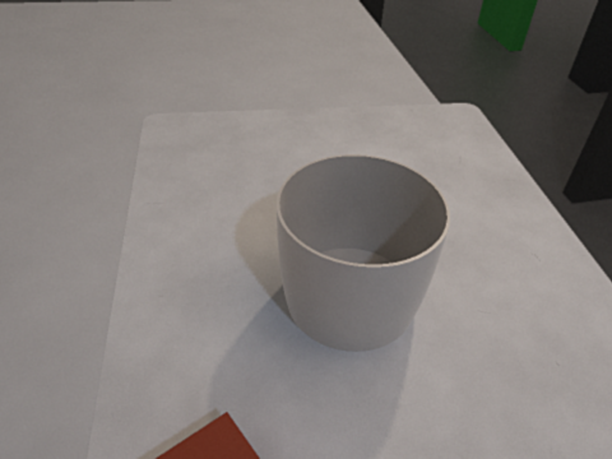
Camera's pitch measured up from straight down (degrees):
47
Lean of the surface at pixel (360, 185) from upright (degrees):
1
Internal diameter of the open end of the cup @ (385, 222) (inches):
4
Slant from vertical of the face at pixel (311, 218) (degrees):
4
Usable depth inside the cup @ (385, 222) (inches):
3
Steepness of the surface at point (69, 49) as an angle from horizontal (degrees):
0
